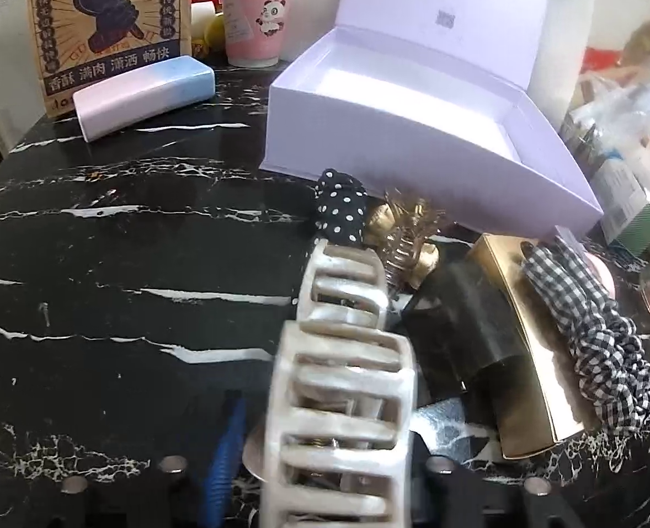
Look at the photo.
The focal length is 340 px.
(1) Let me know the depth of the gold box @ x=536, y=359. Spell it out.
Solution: four inches
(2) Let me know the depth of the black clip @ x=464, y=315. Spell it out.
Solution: five inches
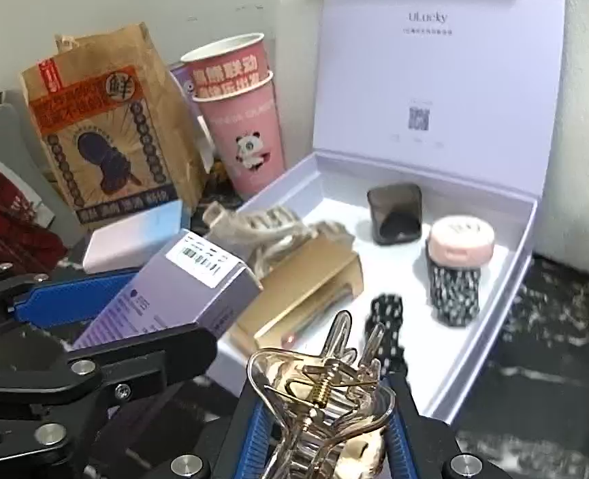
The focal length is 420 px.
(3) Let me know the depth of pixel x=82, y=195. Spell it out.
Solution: eighteen inches
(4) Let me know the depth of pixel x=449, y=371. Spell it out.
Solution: ten inches
